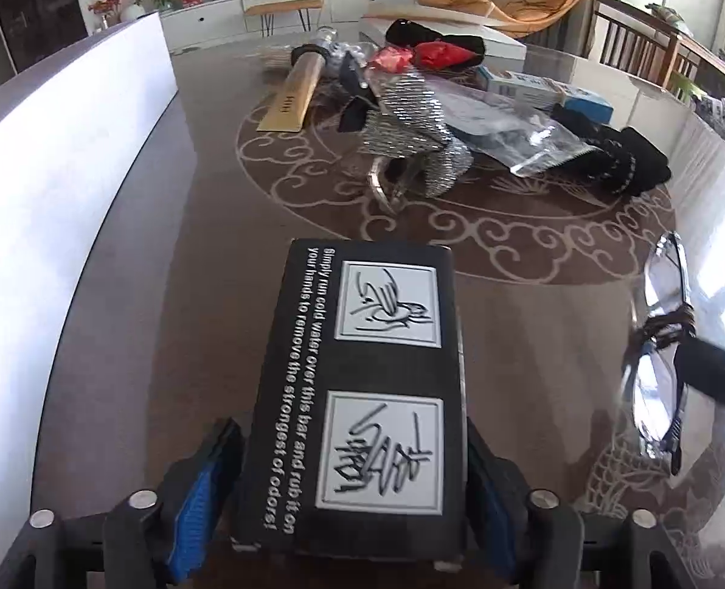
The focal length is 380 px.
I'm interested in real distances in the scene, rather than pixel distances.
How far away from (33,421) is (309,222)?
0.165m

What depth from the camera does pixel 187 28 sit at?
77.81 inches

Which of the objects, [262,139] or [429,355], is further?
[262,139]

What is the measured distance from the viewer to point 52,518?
0.169 ft

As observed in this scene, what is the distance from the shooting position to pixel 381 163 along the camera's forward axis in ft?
0.542

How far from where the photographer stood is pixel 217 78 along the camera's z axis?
0.345 metres

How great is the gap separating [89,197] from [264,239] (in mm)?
118

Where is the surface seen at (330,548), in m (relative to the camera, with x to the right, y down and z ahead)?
(-0.007, 0.058, 0.072)

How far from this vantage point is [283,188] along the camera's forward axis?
205 mm

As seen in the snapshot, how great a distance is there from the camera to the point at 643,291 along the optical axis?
0.547 feet

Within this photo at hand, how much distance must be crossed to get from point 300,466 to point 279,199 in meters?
0.152

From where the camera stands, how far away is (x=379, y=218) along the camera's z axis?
7.43 inches

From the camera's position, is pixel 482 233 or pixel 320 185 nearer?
pixel 482 233

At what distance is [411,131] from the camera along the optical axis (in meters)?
0.153

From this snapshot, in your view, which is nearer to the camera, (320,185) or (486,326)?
(486,326)

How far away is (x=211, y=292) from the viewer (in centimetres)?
15.9

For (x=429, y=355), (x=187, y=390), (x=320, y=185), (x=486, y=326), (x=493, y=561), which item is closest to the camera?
(x=493, y=561)

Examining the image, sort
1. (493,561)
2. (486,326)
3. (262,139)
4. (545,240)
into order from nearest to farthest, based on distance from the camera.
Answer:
(493,561) < (486,326) < (545,240) < (262,139)

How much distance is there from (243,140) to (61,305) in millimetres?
164

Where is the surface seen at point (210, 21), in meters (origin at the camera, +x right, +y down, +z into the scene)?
(-1.012, -1.967, 1.975)

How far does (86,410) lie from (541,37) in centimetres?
291.2

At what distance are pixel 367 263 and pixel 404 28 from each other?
0.374m

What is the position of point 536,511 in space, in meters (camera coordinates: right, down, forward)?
(0.039, 0.046, 0.066)
